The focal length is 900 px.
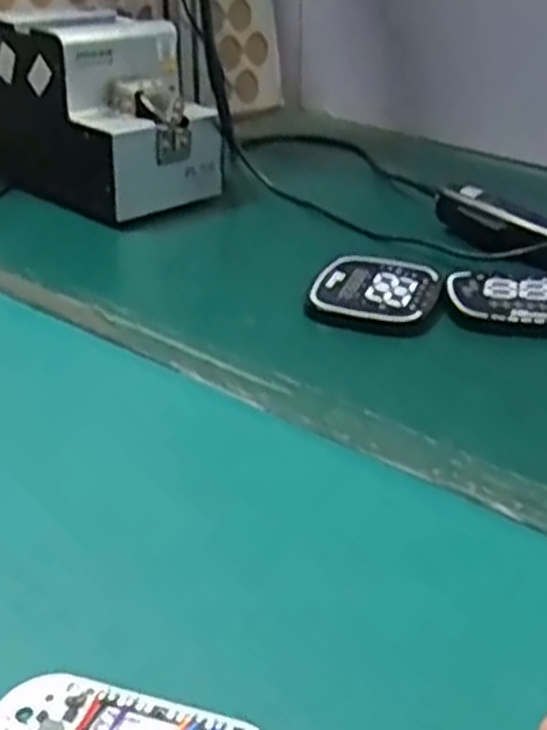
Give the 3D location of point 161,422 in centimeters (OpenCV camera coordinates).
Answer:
(-6.0, 3.1, 49.0)

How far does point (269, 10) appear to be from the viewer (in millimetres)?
1143

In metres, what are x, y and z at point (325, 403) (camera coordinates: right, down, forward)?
(0.030, 0.022, 0.524)

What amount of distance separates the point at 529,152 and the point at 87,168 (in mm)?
751

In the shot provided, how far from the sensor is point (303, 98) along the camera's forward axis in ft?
3.872

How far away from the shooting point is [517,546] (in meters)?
0.413

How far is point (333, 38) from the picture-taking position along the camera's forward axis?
3.713ft

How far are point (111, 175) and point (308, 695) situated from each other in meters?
0.518

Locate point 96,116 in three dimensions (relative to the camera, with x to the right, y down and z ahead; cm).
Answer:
(-14.6, -20.6, 76.4)

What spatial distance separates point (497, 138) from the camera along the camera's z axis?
1.304 metres

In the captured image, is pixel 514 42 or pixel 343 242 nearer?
pixel 343 242

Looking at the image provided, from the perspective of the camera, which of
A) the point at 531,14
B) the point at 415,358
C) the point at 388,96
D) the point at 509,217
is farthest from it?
the point at 388,96

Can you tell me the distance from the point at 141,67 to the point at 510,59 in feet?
1.906

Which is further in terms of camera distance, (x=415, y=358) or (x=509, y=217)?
(x=509, y=217)

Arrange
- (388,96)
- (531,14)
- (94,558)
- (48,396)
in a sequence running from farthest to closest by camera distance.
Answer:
(388,96), (531,14), (48,396), (94,558)

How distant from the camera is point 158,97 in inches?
30.97

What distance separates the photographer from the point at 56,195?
32.42 inches

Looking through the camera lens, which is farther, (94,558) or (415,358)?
(415,358)

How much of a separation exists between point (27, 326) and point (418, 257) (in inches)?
12.78

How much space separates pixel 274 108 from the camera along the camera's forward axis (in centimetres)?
118.2

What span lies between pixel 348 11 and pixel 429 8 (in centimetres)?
10.9

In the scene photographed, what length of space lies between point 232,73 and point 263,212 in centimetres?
33.0

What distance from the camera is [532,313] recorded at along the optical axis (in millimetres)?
619
